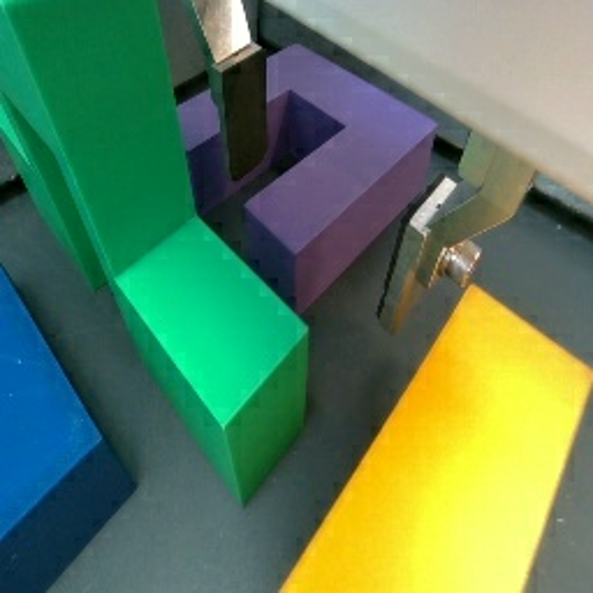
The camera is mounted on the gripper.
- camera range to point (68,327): 152 mm
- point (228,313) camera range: 99 mm
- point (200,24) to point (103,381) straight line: 111 mm
